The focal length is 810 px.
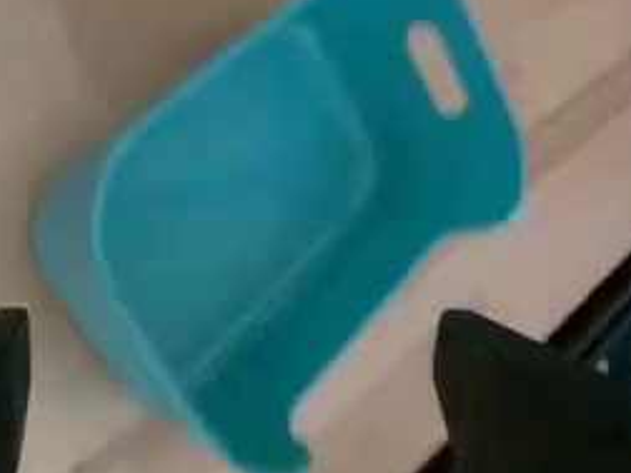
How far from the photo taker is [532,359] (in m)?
0.095

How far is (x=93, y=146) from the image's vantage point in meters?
0.241

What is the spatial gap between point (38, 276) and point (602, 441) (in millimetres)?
182

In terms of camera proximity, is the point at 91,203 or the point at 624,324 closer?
the point at 91,203

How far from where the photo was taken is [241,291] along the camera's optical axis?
27.7 centimetres

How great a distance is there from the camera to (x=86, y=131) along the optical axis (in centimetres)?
23.9

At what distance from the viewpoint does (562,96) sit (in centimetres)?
41.9

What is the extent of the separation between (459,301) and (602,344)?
0.107 metres

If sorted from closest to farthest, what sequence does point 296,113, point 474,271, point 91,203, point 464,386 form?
1. point 464,386
2. point 91,203
3. point 296,113
4. point 474,271

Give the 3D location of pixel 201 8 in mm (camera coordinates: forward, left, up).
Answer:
(269, 39, 77)

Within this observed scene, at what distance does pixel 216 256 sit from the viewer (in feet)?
0.888

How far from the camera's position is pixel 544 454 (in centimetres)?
8.8

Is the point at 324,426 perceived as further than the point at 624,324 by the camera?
No

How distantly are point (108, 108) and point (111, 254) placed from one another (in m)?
0.045

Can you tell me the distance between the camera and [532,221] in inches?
15.81

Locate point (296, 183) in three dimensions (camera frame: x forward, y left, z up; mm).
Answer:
(296, 8, 19)

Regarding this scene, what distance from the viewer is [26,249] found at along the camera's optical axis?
0.225 m

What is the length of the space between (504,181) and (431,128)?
3.0 cm

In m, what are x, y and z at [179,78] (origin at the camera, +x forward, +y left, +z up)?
(0.263, 0.045, 0.052)

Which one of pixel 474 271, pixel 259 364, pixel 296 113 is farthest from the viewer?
pixel 474 271

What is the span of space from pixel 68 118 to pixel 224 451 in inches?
4.23

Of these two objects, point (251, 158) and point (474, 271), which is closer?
point (251, 158)
